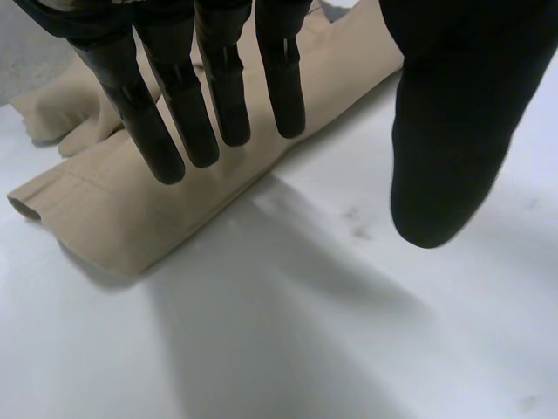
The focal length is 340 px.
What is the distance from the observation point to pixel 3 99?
1.930 feet

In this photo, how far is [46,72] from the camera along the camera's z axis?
0.607 m

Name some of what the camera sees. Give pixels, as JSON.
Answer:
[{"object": "hem", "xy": [123, 227]}]

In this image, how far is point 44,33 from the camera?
58.4 centimetres
